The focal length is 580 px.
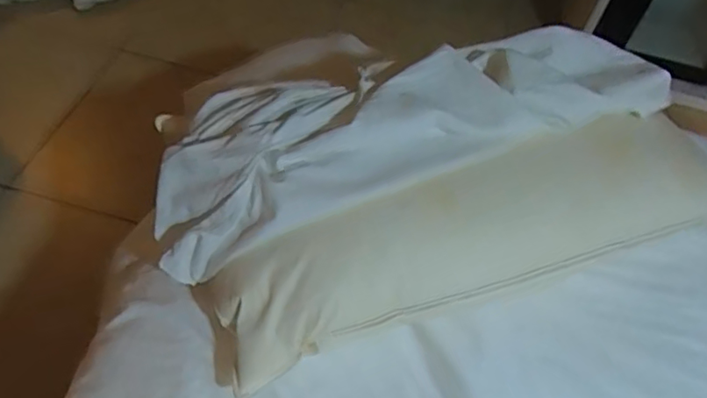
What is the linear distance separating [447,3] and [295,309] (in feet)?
5.71

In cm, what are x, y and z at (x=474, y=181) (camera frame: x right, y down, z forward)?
(13.5, -1.9, 64.9)

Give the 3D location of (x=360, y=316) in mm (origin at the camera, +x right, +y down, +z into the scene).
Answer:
(7, 130, 642)

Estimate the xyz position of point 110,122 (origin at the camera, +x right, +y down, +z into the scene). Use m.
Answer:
(-0.656, -0.208, 1.581)

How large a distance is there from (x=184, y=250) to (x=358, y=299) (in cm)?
20.7

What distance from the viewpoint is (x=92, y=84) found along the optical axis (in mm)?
1611

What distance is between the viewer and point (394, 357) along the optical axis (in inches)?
27.42

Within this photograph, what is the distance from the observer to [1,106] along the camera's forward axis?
1.55 metres

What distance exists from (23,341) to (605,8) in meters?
1.85

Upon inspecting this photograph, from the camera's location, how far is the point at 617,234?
0.75 metres

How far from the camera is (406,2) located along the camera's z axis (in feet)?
6.77

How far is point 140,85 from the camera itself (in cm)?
165.0

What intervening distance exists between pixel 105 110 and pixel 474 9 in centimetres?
134.0

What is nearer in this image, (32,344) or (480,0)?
(32,344)

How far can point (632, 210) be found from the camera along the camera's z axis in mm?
775

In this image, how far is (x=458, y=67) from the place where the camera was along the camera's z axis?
71.4cm

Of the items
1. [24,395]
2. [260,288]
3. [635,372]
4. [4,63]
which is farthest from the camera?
[4,63]

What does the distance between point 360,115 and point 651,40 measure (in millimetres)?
1608

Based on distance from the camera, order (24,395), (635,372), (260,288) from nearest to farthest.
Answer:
(260,288), (635,372), (24,395)

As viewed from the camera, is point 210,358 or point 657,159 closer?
point 210,358

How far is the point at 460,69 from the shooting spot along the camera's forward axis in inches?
28.11

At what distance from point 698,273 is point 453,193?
42.4cm

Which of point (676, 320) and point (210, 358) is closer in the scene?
point (210, 358)
